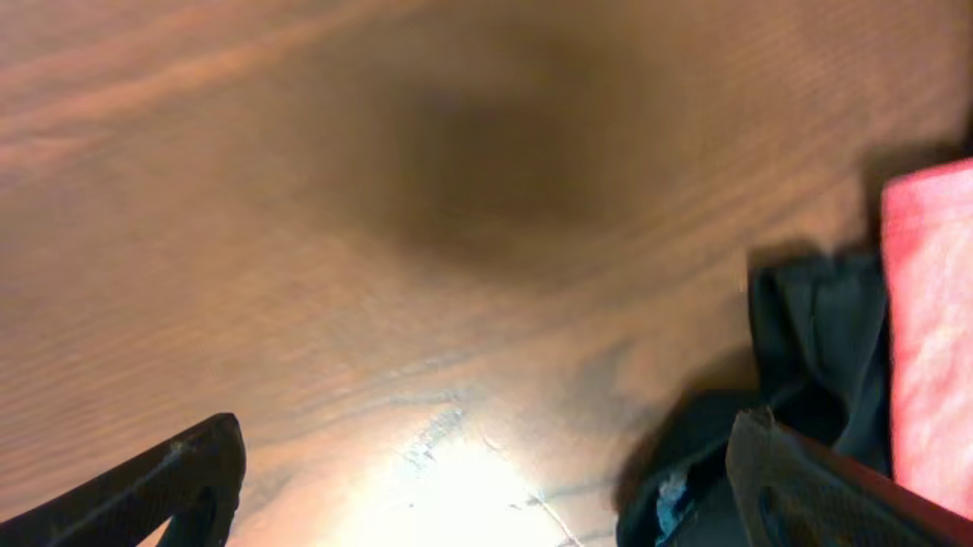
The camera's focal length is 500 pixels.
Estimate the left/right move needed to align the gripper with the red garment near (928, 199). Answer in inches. Right by 7.2 inches.
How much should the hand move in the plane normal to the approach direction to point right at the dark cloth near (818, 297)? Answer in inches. Right by 5.6 inches, down by 1.0 inches.
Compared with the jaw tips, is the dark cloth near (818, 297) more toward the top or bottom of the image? Top.
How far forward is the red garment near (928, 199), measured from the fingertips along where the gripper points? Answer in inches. 5.0 inches.
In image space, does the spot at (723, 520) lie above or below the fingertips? Below.
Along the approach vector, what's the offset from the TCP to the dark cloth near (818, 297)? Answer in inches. 4.5 inches.
